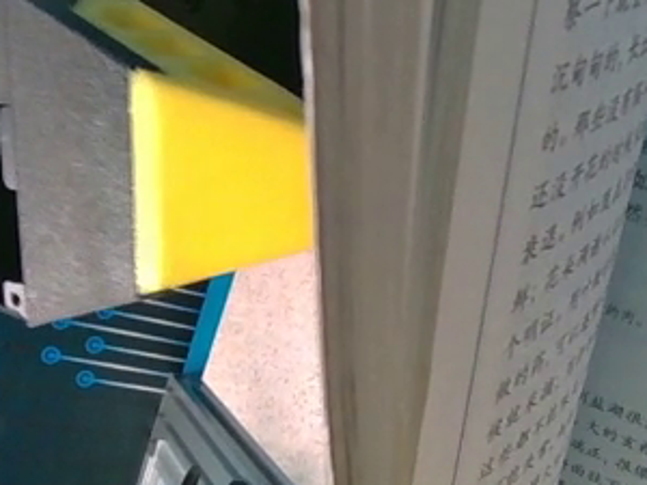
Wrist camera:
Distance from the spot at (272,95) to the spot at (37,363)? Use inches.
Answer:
The distance is about 29.6 inches.
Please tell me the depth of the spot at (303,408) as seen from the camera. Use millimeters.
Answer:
Approximately 643 millimeters.
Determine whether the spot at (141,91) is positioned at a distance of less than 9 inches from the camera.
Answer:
yes
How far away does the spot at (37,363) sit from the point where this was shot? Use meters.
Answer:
Close to 0.824 meters.
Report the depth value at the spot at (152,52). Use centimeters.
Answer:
Somewhere near 13.6 centimeters.
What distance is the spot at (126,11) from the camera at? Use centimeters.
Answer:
About 15.5 centimeters.
